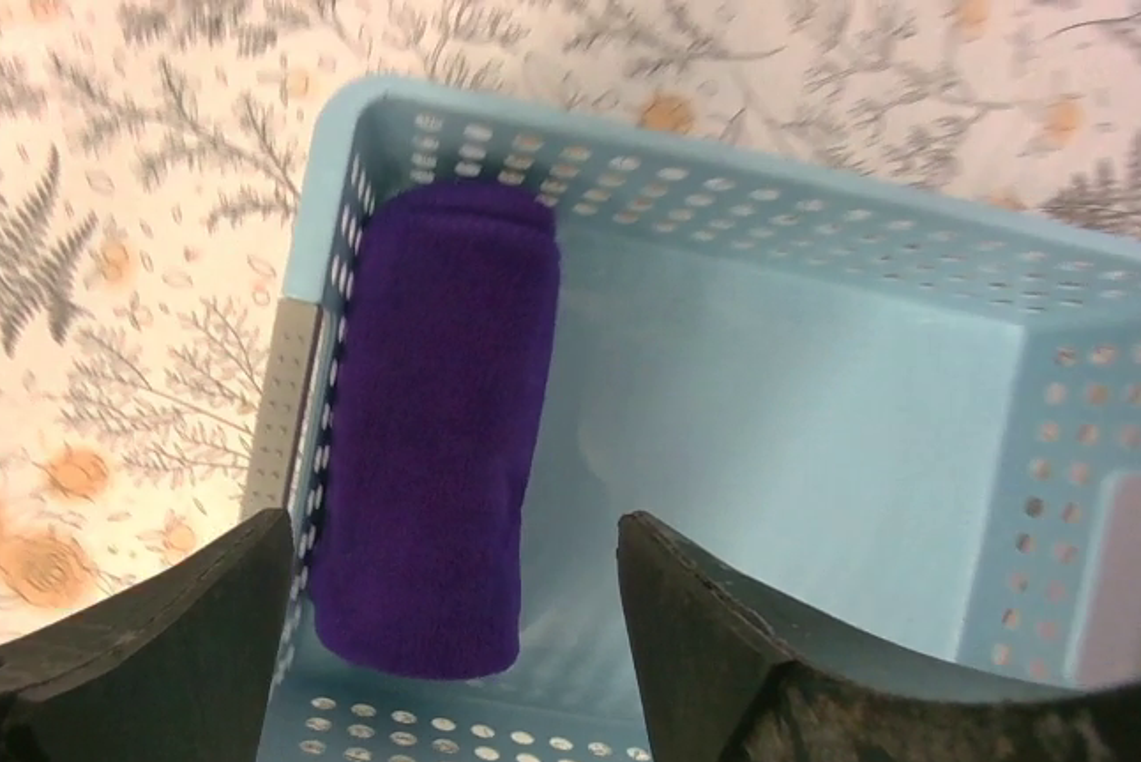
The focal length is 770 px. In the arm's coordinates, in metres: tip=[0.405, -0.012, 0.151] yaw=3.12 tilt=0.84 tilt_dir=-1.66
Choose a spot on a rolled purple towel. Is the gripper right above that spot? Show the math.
Rolled purple towel: at (435, 426)
Going straight down, the gripper lands at: (434, 479)
Error right in the picture ≈ 0.001 m
Error up in the picture ≈ 0.016 m
Picture right, in the arm's axes = (cos(yaw), sin(yaw)) = (cos(3.12), sin(3.12)) = (-1.000, 0.022)
Picture up, in the arm's axes = (-sin(yaw), cos(yaw)) = (-0.022, -1.000)
Move = error right × picture right + error up × picture up = 0.001 × (-1.000, 0.022) + 0.016 × (-0.022, -1.000) = (-0.001, -0.016) m
New position = tip + move = (0.405, -0.012) + (-0.001, -0.016) = (0.404, -0.028) m
Distance to move = √((-0.001)² + (-0.016)²) = 0.016 m
Lined up (within 0.02 m)? 0.016 < 0.02, so yes
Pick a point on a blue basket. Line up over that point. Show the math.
Blue basket: at (797, 232)
Going straight down, the gripper lands at: (434, 479)
Error right in the picture ≈ 0.122 m
Error up in the picture ≈ 0.081 m
Picture right, in the arm's axes = (cos(yaw), sin(yaw)) = (cos(3.12), sin(3.12)) = (-1.000, 0.022)
Picture up, in the arm's axes = (-sin(yaw), cos(yaw)) = (-0.022, -1.000)
Move = error right × picture right + error up × picture up = 0.122 × (-1.000, 0.022) + 0.081 × (-0.022, -1.000) = (-0.124, -0.078) m
New position = tip + move = (0.405, -0.012) + (-0.124, -0.078) = (0.281, -0.090) m
Distance to move = √((-0.124)² + (-0.078)²) = 0.146 m
Lined up before the move (within 0.02 m)? 0.146 ≥ 0.02, so no
